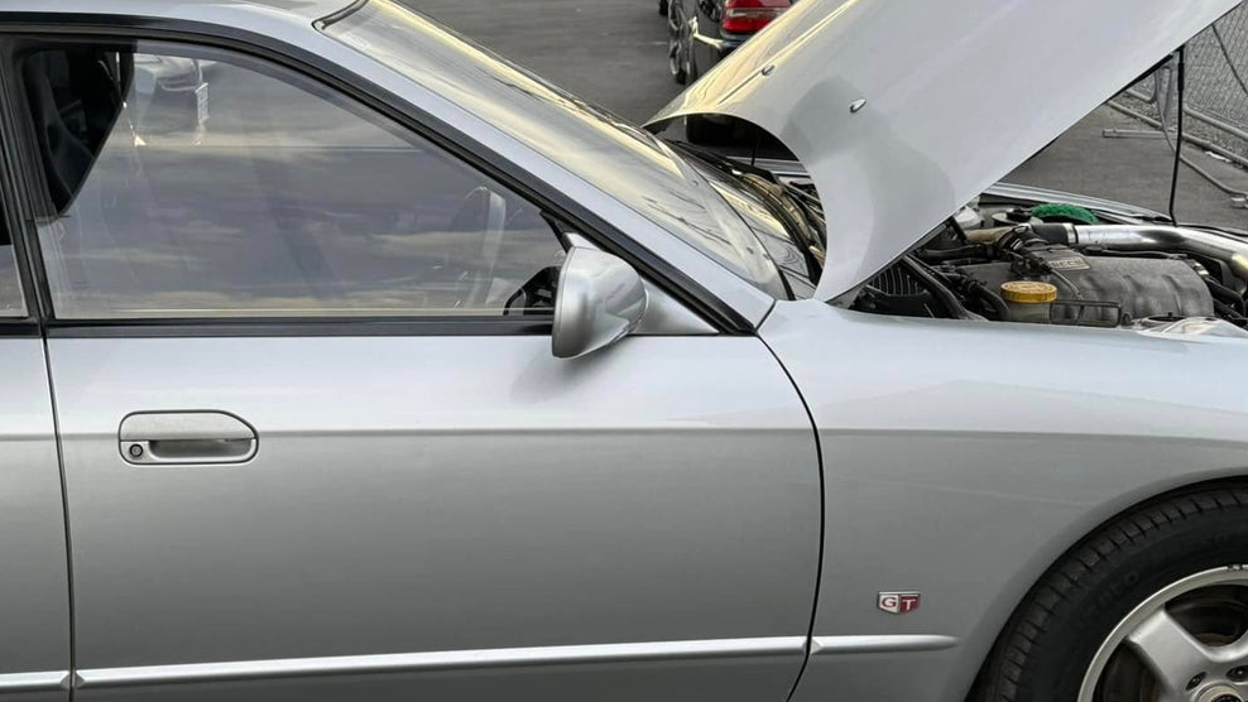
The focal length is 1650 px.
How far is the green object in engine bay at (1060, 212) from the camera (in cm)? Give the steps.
Opposite edges: (1030, 212), (1098, 217)
Physical span ≈ 16.9 cm
Apparent span = √((1098 − 1030)² + (217 − 212)²) = 68 px
Depth = focal length × physical span / apparent span = 1650 × 16.9 / 68 = 410.1 cm
